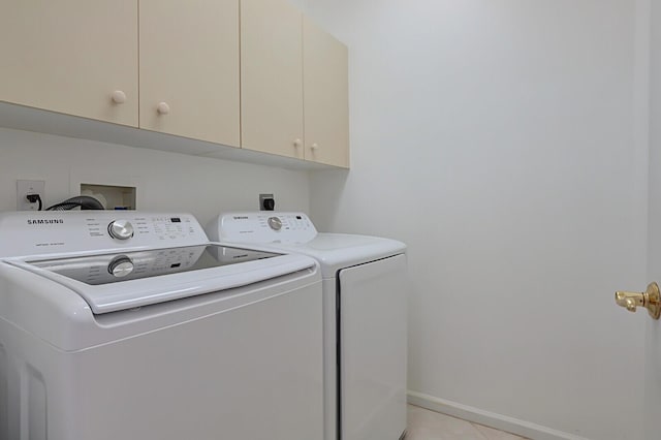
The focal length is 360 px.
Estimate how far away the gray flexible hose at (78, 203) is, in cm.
119.1
